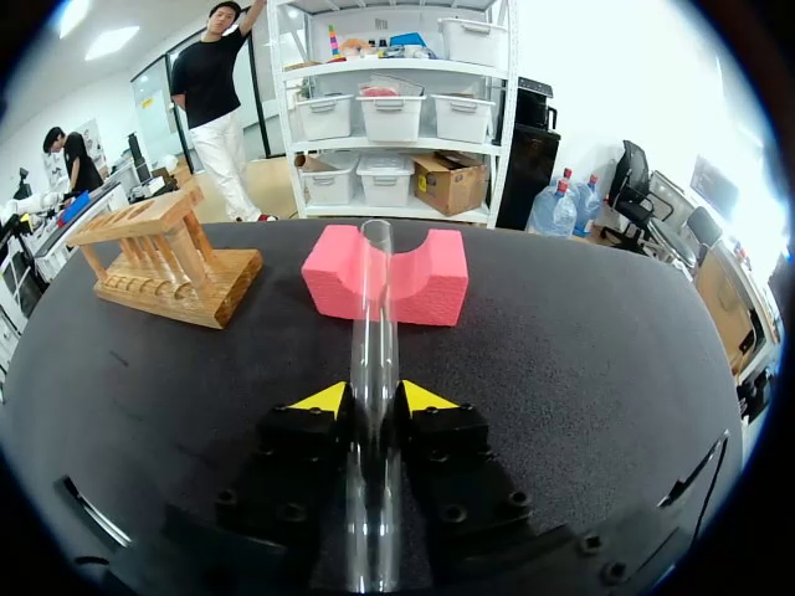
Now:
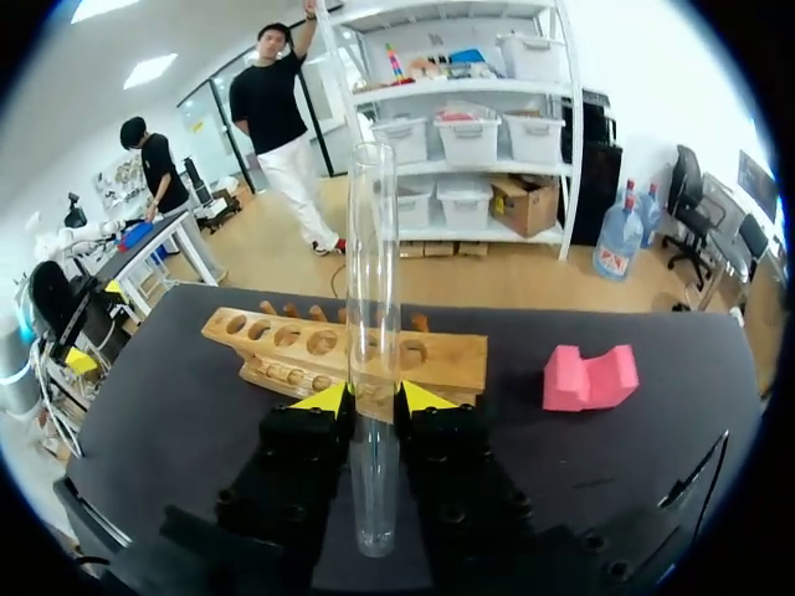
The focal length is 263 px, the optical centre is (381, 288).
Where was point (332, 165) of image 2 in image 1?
[269, 147]
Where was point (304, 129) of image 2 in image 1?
[237, 105]
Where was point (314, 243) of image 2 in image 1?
[238, 219]
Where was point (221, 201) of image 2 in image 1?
[160, 180]
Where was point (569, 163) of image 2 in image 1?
[498, 143]
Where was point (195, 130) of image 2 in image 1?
[144, 107]
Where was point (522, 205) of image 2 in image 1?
[443, 182]
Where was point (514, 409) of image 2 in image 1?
[284, 310]
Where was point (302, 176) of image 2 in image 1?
[230, 151]
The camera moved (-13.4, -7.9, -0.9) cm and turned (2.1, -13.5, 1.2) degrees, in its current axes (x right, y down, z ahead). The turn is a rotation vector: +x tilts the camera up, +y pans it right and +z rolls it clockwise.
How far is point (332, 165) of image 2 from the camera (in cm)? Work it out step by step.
Same point in image 1: (269, 147)
Lens distortion: too large to triangulate
Estimated depth ~ 331.2 cm
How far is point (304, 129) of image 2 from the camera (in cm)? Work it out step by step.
Same point in image 1: (237, 105)
Lens distortion: too large to triangulate
Estimated depth ~ 137.8 cm
